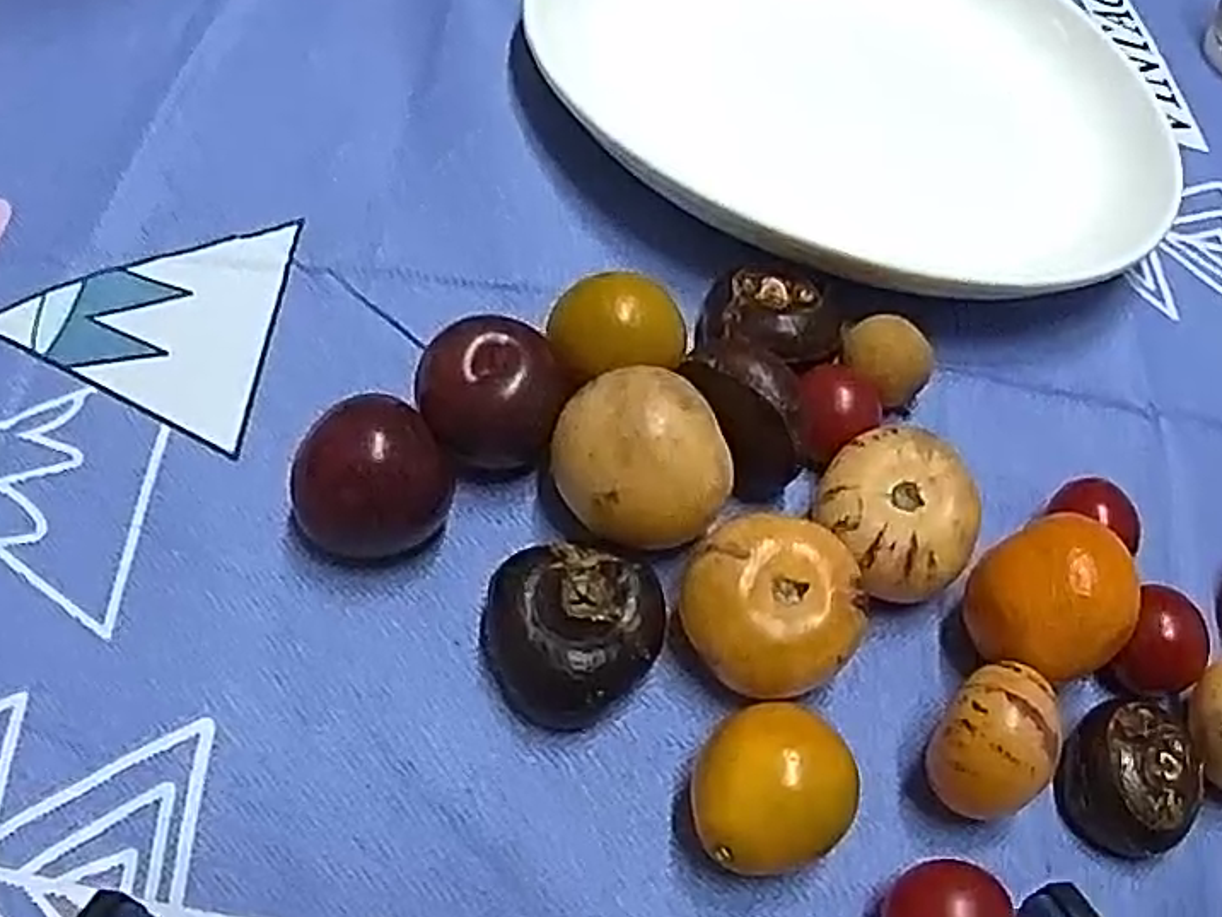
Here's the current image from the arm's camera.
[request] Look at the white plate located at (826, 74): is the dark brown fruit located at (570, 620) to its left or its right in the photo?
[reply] left
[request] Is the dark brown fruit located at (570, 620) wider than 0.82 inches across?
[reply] yes
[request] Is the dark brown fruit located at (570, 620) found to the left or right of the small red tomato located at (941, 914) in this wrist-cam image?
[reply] left
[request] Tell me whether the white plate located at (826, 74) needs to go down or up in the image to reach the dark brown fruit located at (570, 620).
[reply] down
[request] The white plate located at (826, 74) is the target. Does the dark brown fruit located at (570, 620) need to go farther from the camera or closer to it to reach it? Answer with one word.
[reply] farther
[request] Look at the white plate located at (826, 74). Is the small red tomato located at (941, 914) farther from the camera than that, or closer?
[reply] closer
